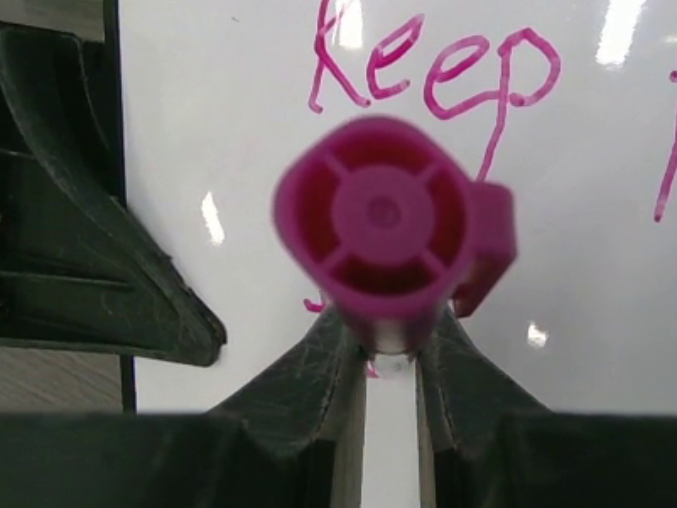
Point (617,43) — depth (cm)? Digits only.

15

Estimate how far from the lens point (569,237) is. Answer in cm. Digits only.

17

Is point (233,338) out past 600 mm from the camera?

no

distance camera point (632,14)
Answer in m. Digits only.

0.15

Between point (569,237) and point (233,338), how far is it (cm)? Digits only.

12

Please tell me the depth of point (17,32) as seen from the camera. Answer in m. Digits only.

0.21

